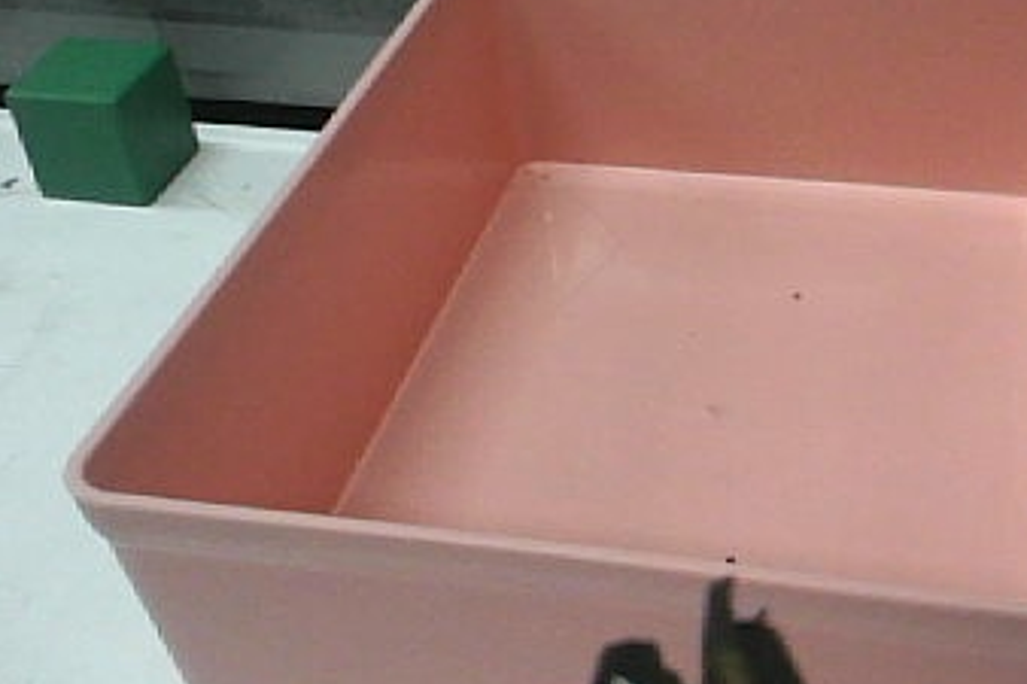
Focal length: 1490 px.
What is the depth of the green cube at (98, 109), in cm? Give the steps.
True span ~ 7.4 cm
Edges: (77, 36), (126, 202)
Span in the image = sqrt((126 - 77)**2 + (202 - 36)**2) = 173 px
Distance = focal length * true span / span in the image = 1490 * 7.4 / 173 = 63.7 cm
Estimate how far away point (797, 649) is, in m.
0.32
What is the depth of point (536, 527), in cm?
46.0
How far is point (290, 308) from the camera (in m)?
0.43
